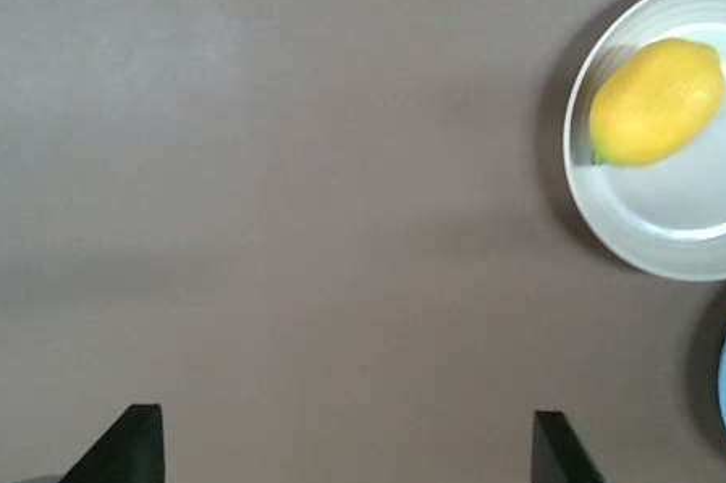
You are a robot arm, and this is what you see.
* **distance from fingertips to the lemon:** 28.4 centimeters
